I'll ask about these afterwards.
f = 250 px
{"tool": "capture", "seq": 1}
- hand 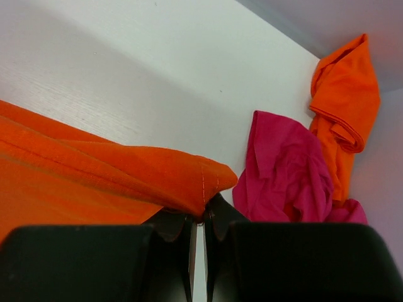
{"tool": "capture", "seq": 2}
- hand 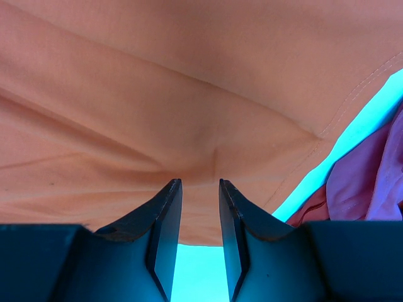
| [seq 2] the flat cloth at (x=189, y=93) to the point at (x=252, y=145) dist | 2.8 inches |
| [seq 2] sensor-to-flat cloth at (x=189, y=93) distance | 6.1 inches |
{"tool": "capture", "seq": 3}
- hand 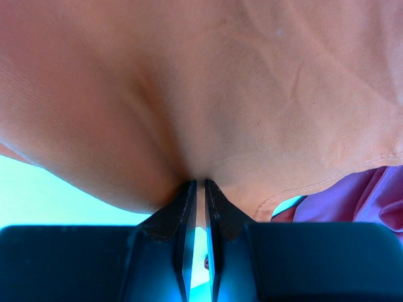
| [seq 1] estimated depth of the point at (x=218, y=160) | 17.0 inches |
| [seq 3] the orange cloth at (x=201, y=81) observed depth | 3.7 inches |
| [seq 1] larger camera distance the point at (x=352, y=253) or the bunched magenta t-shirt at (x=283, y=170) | the bunched magenta t-shirt at (x=283, y=170) |
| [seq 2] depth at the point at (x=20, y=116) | 5.3 inches |
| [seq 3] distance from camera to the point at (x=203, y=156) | 5.0 inches |
